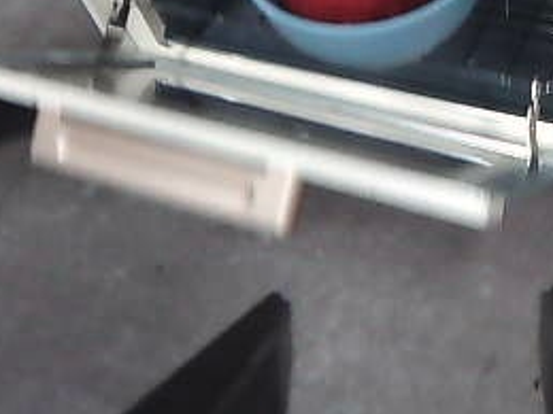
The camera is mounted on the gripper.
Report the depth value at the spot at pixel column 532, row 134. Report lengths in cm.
It's about 46.5 cm away.
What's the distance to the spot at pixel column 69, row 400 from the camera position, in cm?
51.9 cm from the camera.
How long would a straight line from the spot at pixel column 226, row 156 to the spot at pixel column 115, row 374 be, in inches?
Just about 6.4 in.
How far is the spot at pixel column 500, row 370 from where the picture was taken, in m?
Roughly 0.463 m from the viewpoint.
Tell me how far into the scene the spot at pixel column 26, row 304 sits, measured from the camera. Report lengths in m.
It's about 0.560 m away.
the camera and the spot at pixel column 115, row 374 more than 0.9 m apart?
no
